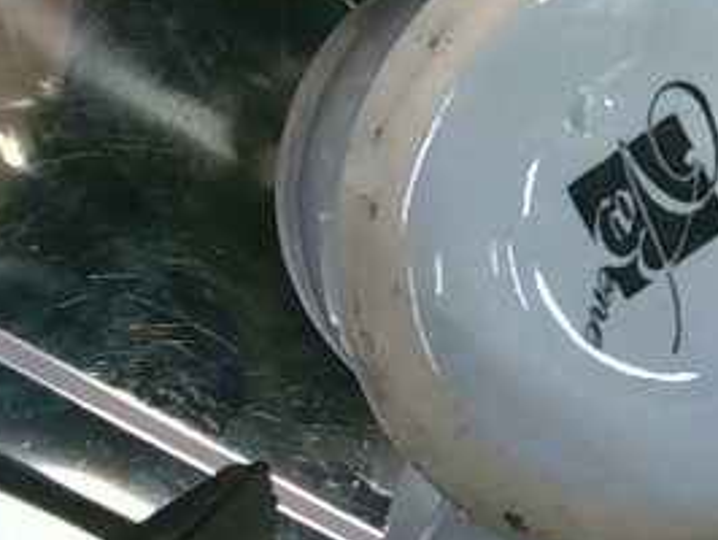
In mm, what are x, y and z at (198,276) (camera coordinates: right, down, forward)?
(-28, 2, 192)

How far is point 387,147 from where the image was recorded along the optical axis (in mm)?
94

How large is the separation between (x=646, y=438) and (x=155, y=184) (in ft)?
0.370

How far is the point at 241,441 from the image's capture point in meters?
0.197

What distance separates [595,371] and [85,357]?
11.5 cm

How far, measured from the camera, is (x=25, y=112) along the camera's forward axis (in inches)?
7.40

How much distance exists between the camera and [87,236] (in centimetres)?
19.1

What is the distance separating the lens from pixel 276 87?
188 millimetres

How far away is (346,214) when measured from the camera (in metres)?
0.096

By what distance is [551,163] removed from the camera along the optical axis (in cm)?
10.1

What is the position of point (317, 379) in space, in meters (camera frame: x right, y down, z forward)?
(-0.007, 0.020, 0.195)

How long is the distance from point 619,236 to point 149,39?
10.8 cm

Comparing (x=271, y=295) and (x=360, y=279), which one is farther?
(x=271, y=295)

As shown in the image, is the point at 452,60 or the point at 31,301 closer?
the point at 452,60

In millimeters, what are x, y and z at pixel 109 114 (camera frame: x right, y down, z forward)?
(-42, -26, 188)

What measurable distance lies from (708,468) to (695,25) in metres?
0.043

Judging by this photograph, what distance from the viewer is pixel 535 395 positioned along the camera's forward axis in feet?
0.331

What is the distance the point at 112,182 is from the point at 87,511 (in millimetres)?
60

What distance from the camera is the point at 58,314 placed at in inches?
7.59

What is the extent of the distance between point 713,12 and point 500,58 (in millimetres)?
21

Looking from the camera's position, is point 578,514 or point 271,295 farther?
point 271,295
